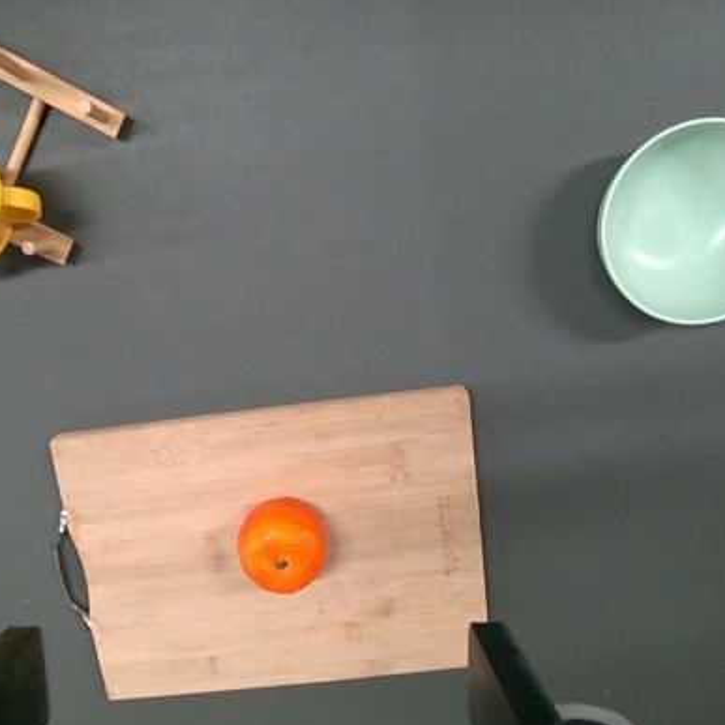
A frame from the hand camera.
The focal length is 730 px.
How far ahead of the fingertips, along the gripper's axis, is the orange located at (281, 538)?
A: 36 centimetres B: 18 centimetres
A: 36 centimetres
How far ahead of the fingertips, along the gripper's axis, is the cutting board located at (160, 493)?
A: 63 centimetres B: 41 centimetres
B: 41 centimetres
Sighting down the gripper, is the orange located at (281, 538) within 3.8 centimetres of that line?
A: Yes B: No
B: No
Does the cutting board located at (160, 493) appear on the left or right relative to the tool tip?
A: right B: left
B: left
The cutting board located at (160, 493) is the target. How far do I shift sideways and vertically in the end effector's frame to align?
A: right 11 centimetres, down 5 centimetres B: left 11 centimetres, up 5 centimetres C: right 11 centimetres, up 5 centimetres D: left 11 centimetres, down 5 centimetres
D: left 11 centimetres, down 5 centimetres
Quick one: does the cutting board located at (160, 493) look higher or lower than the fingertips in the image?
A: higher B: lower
A: higher
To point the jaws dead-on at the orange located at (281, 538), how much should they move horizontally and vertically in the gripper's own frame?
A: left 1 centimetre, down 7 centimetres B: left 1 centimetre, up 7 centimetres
A: left 1 centimetre, down 7 centimetres
